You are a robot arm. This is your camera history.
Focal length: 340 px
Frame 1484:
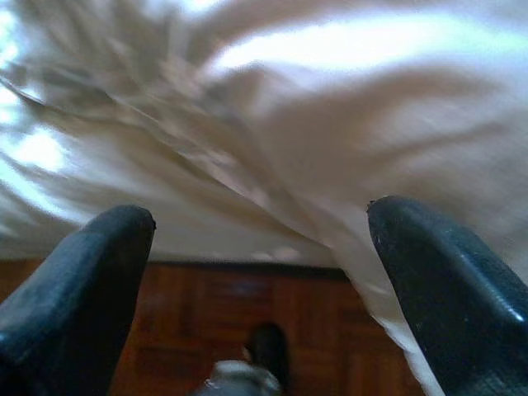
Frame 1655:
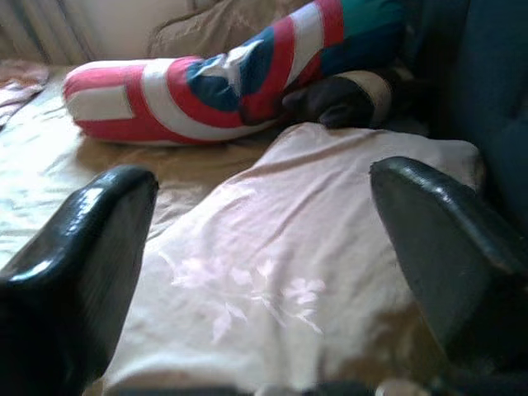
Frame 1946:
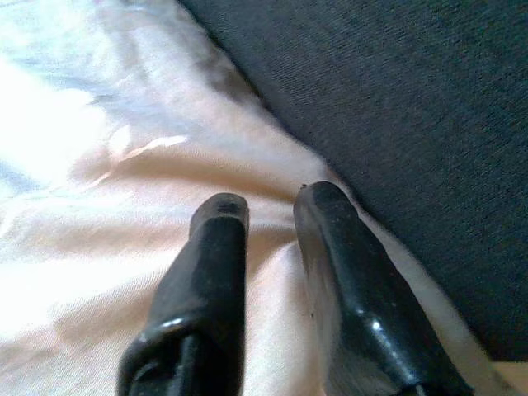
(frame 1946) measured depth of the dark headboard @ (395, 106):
4.5 in
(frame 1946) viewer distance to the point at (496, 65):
3.5 in
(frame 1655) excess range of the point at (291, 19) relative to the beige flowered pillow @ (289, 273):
13.9 in
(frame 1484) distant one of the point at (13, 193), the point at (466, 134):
The point at (13, 193)
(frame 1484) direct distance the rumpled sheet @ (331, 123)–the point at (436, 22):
1.7 in
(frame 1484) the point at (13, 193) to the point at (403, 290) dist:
12.6 in
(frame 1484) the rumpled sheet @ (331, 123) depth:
4.7 in
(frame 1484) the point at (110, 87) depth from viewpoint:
9.5 in
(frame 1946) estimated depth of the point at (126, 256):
4.3 in
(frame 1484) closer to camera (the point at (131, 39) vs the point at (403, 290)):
The point at (403, 290)
